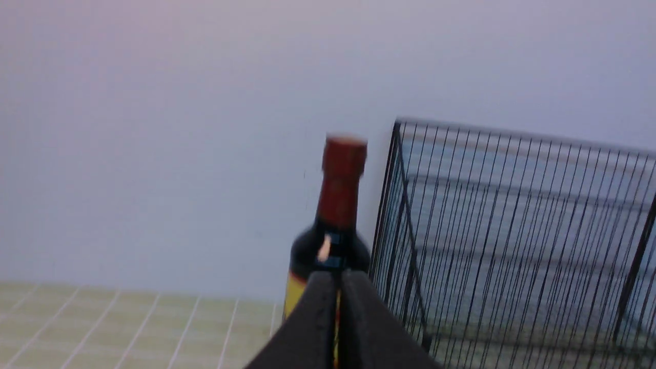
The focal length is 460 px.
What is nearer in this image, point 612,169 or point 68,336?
point 68,336

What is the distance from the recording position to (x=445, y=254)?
1.979ft

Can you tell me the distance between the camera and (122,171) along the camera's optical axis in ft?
1.695

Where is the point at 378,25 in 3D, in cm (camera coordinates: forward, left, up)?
(50.6, -5.3, 17.9)

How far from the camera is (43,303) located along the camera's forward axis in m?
0.516

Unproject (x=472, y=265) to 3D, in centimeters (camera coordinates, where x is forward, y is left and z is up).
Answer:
(61.5, -18.9, -10.0)

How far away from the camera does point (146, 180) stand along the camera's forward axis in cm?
52.3

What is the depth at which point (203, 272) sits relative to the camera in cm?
56.7

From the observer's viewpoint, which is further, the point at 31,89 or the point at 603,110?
the point at 603,110

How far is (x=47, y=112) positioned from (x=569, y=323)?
0.704m

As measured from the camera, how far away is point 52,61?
0.479 metres

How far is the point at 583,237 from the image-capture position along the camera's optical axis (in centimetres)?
62.1

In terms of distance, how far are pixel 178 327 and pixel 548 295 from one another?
48.3 cm

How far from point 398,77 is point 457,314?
0.330m

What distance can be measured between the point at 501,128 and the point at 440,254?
176mm

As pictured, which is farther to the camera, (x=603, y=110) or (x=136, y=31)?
(x=603, y=110)

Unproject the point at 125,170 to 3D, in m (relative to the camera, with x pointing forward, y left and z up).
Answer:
(0.517, 0.227, 0.021)

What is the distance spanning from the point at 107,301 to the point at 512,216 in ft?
1.668

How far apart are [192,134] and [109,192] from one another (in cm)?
11.5

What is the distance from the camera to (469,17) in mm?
516

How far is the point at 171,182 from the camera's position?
52.7 centimetres
